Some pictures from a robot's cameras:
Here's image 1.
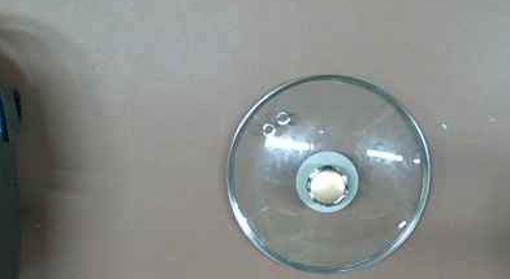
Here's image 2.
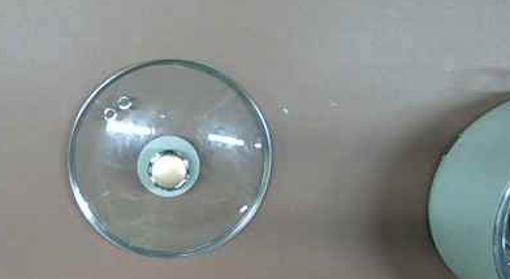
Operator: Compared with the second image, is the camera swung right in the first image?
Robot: No.
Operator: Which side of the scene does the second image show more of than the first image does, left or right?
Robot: Right.
